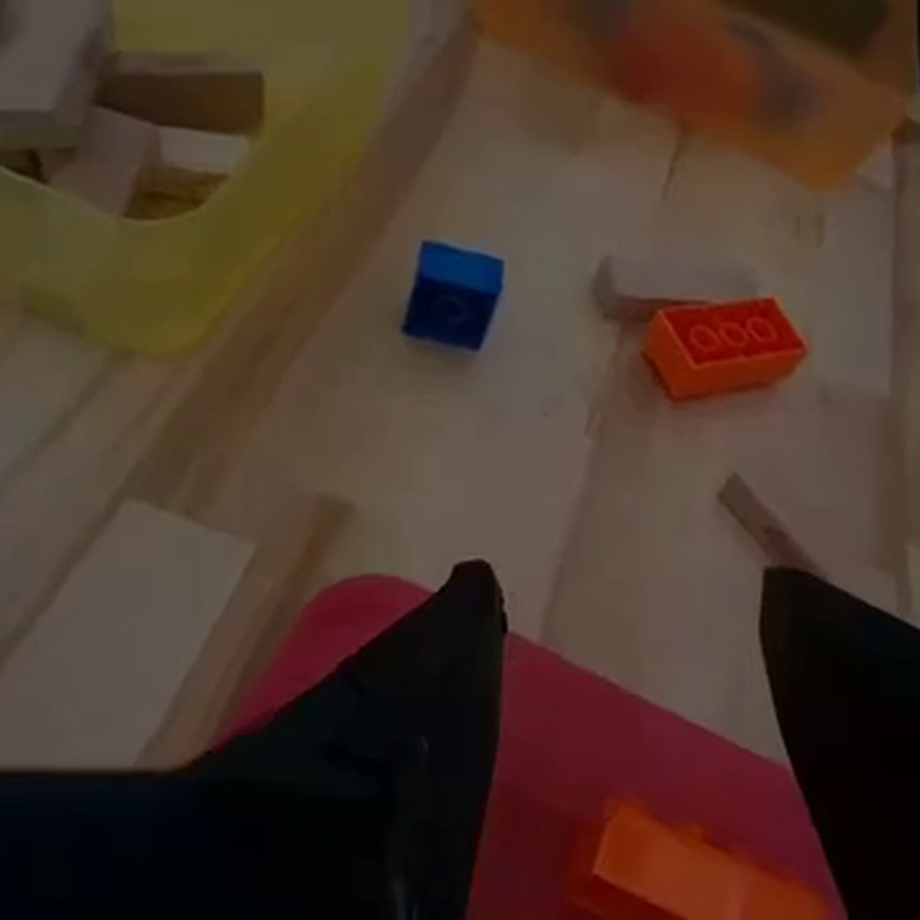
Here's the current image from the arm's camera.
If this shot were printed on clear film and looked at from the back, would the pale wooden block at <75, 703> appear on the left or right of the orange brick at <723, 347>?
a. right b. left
a
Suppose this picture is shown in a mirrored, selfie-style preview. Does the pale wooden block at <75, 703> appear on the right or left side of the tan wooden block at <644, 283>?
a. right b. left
a
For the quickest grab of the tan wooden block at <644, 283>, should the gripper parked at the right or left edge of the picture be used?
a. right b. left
a
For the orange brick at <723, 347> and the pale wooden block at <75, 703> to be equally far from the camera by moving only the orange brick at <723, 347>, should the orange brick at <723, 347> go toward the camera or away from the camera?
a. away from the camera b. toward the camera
b
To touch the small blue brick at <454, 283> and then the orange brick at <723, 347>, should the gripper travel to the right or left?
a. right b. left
a
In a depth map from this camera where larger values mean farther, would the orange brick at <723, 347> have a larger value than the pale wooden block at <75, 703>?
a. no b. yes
b
